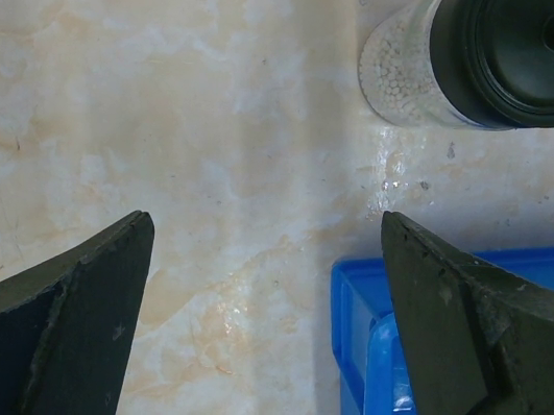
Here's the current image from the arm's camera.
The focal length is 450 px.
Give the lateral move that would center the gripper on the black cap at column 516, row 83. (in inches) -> Right by 3.2 in
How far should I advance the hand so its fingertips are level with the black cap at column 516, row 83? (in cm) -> ~3.2 cm
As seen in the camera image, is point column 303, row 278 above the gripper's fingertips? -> No
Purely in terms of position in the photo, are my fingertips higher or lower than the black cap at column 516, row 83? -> Lower
